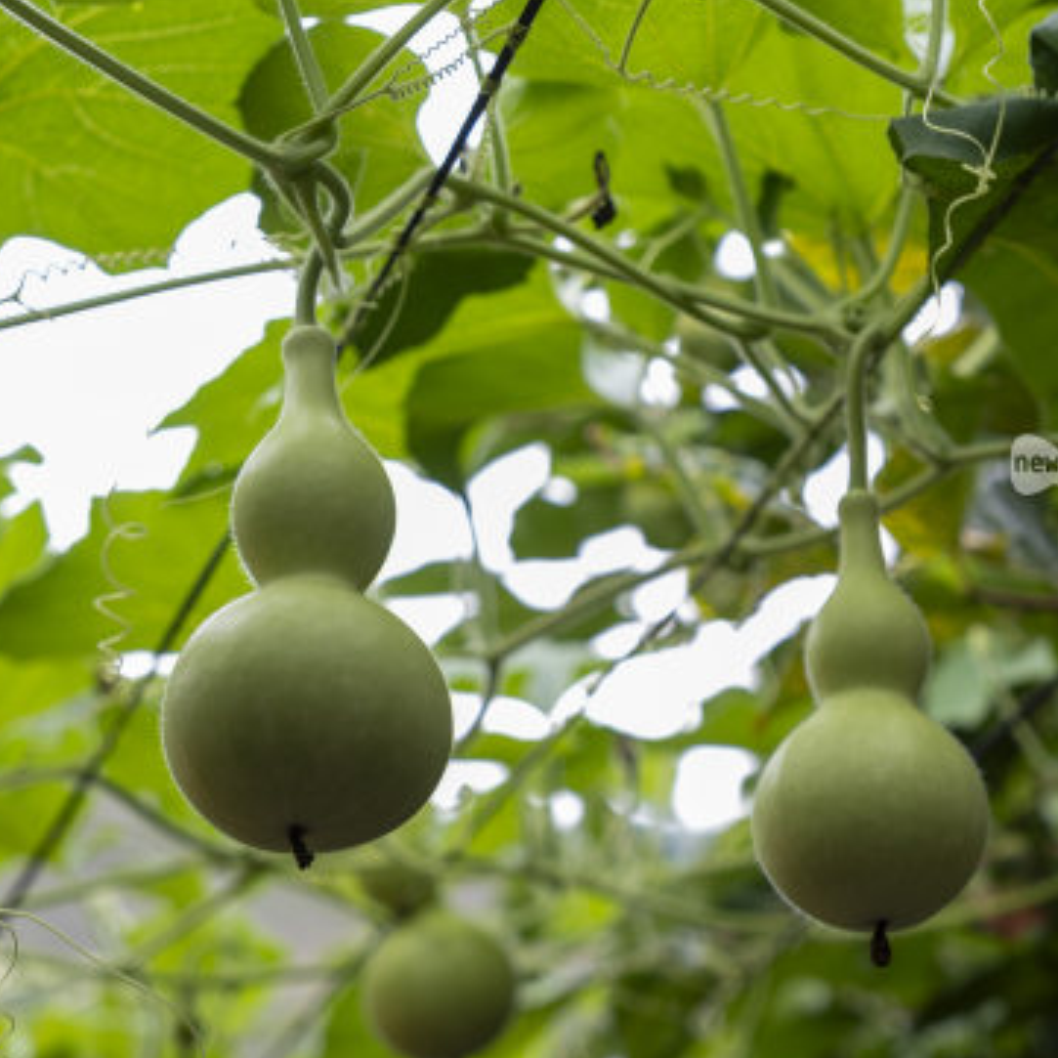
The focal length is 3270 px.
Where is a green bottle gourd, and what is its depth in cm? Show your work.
Pixel: (309, 649)
Edge pixels: (303, 866), (315, 326)
Span in the image = √((315 − 303)² + (866 − 326)²) = 540 px
True span ≈ 13.2 cm
Distance from the camera = focal length × true span / span in the image = 3270 × 13.2 / 540 = 79.9 cm
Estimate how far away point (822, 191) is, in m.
1.245
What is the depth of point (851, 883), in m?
0.837
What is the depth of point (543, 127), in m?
1.237
